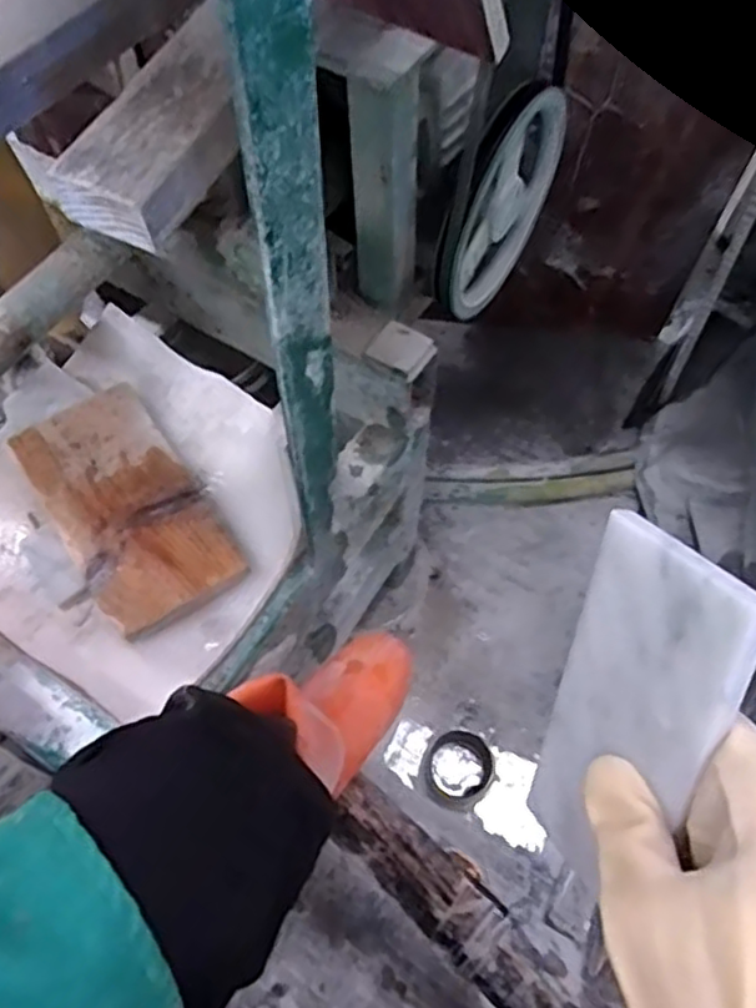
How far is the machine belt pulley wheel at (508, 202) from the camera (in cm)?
72.6
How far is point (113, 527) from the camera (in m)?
0.725
